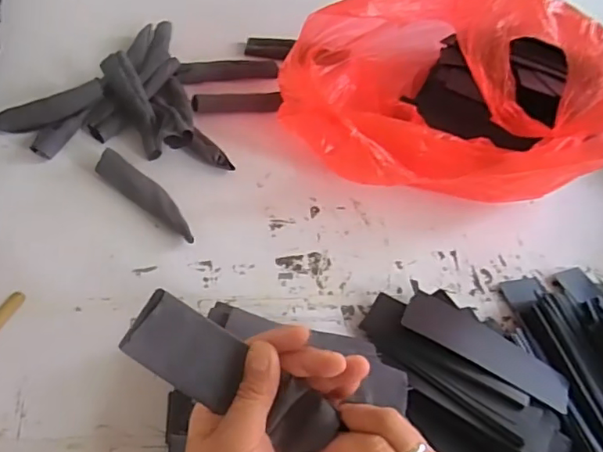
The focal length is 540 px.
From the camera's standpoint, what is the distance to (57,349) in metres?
0.47

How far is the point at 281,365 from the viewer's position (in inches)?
12.83

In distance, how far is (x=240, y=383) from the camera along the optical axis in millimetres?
319

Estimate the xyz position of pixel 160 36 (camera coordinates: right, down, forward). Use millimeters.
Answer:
(-199, -270, 733)

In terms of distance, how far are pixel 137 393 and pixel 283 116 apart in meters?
0.33

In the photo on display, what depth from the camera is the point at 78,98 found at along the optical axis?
24.73 inches

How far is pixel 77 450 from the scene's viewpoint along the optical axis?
1.411ft

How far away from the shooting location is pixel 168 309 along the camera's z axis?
31.5 centimetres

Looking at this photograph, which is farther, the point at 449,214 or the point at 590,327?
the point at 449,214

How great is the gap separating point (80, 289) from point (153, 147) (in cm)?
19.6

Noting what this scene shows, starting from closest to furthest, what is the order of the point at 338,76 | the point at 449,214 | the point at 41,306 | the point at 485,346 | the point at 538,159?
the point at 41,306
the point at 485,346
the point at 538,159
the point at 449,214
the point at 338,76

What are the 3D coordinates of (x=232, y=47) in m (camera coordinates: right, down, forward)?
(-0.101, -0.260, 0.770)

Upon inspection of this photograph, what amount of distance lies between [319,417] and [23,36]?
27.22 inches

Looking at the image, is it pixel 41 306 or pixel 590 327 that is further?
pixel 590 327

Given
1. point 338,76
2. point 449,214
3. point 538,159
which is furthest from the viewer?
point 338,76

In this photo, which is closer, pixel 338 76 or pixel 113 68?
pixel 113 68

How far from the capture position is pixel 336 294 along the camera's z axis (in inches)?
22.81

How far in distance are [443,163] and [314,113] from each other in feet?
0.53

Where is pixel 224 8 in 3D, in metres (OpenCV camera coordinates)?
(-0.122, -0.343, 0.832)

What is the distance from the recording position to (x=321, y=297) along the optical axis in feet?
1.89

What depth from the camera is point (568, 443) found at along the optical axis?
0.52 m

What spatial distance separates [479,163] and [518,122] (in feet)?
0.19

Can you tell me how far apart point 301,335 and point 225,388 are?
5.5 centimetres
